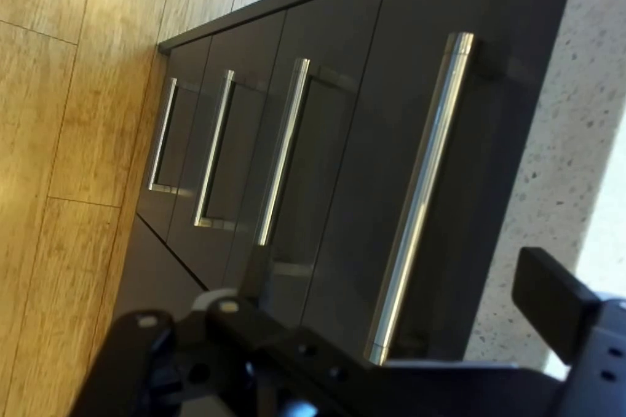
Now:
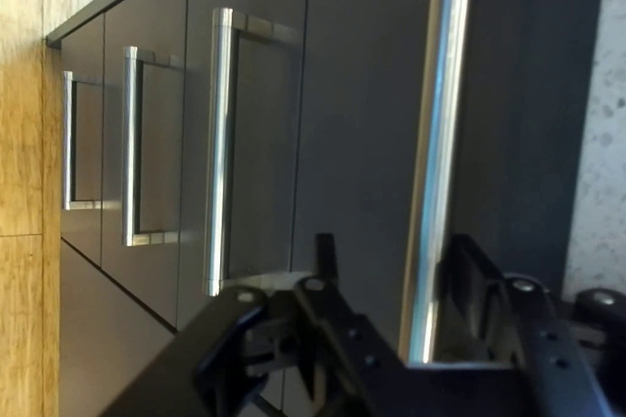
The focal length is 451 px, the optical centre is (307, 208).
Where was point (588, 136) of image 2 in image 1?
[513, 193]
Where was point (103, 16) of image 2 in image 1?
[210, 38]
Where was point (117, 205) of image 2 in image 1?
[190, 193]
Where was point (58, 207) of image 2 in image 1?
[138, 187]
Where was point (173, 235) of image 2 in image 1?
[231, 225]
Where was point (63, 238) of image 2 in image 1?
[137, 213]
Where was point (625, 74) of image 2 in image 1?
[539, 157]
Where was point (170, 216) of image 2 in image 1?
[232, 208]
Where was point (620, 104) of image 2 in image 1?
[533, 175]
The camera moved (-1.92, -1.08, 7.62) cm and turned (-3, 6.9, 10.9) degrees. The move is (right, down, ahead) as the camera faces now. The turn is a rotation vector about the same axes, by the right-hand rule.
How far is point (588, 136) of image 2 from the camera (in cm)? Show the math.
Same point in image 1: (513, 193)
Lens distortion: small
Without the rotation = (513, 193) rotated by (3, -6.9, -10.9) degrees = (443, 138)
Disparity in x = 443 - 588 = -145 px
Pixels from centre = 443 - 307 = 136 px
Depth = (focal length * move right - pixels from centre * move ahead) / disparity = (451 * (-1.92) - 136 * 7.62) / (-145) = (-865.92 - 1036.32) / (-145) = -1902.24 / (-145) = 13.1 cm
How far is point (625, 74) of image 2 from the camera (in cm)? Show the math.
Same point in image 1: (539, 157)
Lens distortion: small
Without the rotation = (539, 157) rotated by (3, -6.9, -10.9) degrees = (461, 100)
Disparity in x = 461 - 625 = -164 px
Pixels from centre = 461 - 307 = 154 px
Depth = (focal length * move right - pixels from centre * move ahead) / disparity = (451 * (-1.92) - 154 * 7.62) / (-164) = (-865.92 - 1173.48) / (-164) = -2039.4 / (-164) = 12.4 cm
